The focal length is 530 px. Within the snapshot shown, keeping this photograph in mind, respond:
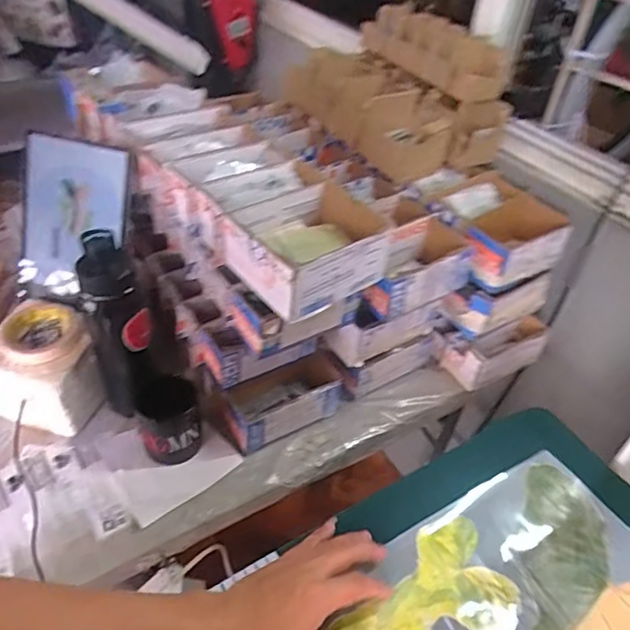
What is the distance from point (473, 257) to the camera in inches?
29.53

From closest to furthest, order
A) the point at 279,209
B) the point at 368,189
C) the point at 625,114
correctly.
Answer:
the point at 279,209
the point at 368,189
the point at 625,114

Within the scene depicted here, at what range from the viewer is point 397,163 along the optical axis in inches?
35.75

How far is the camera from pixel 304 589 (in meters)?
0.437

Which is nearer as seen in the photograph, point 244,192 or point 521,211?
point 244,192

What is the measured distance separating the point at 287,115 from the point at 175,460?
67.5 centimetres

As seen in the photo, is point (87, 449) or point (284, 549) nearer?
point (284, 549)

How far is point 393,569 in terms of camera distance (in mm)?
503

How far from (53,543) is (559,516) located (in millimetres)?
566

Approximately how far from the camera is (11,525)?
2.127 feet

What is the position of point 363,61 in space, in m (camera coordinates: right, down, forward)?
(0.096, -0.496, 1.045)

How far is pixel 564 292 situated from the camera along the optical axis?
849 mm

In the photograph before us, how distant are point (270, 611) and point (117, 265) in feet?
1.302

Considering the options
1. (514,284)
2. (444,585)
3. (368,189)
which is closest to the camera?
(444,585)

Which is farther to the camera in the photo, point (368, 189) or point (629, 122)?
point (629, 122)

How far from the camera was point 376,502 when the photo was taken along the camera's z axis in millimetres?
548

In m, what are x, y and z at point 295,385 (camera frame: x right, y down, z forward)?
(-0.029, 0.106, 0.806)

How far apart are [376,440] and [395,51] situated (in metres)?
0.717

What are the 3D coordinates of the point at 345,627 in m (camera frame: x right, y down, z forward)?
(0.027, 0.275, 0.468)

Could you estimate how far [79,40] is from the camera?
225.9 cm

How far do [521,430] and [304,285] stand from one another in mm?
310

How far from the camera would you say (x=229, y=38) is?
60.43 inches

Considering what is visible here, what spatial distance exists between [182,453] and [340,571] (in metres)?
0.345
